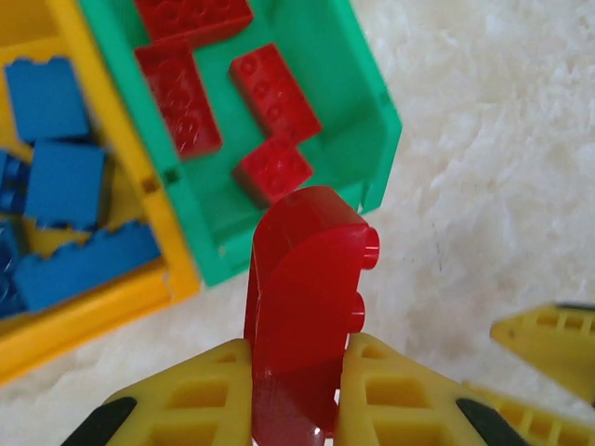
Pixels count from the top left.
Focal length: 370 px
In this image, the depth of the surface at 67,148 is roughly 18 cm.
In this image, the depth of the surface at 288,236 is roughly 7 cm.
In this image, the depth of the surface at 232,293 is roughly 24 cm.
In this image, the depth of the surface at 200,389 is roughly 7 cm.
